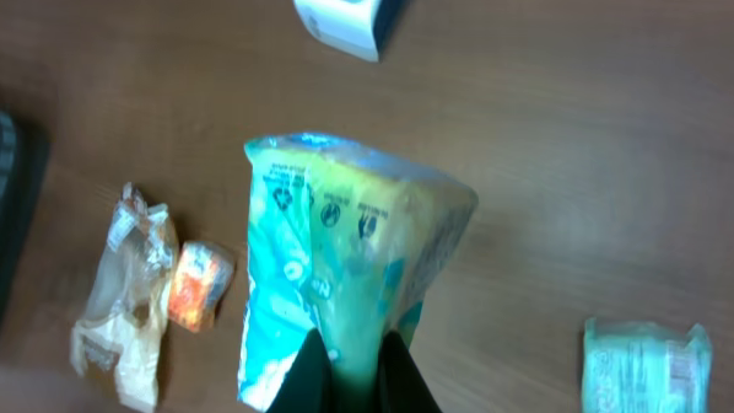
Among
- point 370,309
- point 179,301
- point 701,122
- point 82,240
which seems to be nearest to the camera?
point 370,309

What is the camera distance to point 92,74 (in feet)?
1.717

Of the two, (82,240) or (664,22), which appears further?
(82,240)

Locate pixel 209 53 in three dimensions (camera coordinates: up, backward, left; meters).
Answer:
(0.179, -0.462, 0.184)

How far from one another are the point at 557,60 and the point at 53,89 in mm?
635

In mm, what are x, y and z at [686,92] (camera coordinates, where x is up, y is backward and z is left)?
(88, -304, -247)

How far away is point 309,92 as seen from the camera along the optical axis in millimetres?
412

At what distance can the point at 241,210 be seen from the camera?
424 millimetres

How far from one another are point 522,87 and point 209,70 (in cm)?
34.2

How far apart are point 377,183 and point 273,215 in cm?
3.0

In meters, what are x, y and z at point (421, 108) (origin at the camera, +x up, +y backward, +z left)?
(0.091, -0.372, -0.051)

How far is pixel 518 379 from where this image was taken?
12.67 inches

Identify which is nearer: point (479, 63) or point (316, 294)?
point (316, 294)

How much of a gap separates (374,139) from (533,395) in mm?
258

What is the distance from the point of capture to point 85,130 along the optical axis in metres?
0.516

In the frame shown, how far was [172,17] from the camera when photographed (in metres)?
0.487

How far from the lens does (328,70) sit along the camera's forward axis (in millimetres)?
408

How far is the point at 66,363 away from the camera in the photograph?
0.490 metres

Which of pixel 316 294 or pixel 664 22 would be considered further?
pixel 664 22

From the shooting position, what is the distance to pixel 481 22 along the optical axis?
0.362 meters

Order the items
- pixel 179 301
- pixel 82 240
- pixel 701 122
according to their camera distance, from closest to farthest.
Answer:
pixel 701 122 < pixel 179 301 < pixel 82 240

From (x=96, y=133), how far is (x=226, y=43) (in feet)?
0.709

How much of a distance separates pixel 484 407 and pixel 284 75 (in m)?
0.371
